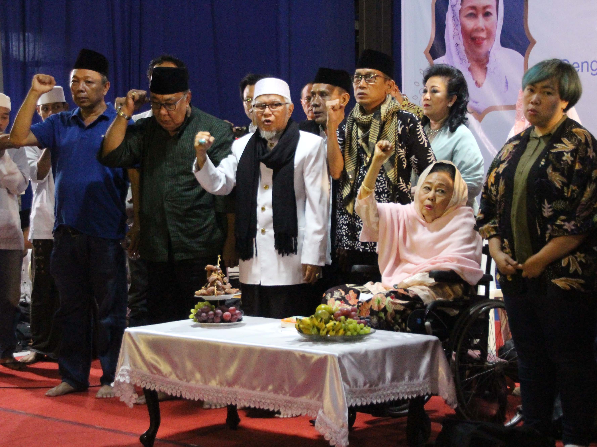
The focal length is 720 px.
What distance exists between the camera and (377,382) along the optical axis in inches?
97.3

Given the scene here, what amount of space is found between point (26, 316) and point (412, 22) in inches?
146

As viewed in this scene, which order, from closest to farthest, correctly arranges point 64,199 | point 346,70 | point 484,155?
point 64,199, point 484,155, point 346,70

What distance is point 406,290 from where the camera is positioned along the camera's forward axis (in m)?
3.12

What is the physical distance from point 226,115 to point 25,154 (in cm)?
250

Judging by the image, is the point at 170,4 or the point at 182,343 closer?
the point at 182,343

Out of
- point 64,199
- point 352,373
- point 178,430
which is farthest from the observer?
point 64,199

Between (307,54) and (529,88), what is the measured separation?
364cm

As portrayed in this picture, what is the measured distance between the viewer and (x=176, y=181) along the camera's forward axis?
3643 mm

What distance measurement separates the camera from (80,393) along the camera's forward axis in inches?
152

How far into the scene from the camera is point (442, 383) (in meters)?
2.64

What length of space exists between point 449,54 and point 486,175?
107 cm

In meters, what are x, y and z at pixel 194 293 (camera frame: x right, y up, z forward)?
(-0.48, -0.32, 3.33)

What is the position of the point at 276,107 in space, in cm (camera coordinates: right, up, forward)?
(-11, 58, 359)

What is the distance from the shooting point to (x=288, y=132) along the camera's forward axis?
3.58 m

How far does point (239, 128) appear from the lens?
4445 mm

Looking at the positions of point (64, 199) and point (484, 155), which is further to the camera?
point (484, 155)

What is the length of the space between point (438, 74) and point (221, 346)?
2018 mm

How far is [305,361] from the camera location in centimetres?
239

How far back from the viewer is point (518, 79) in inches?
182

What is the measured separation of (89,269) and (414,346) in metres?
1.97

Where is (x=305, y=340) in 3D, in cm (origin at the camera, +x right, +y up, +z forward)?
(2, -42, 259)

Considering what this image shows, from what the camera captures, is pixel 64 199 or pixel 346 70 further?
pixel 346 70
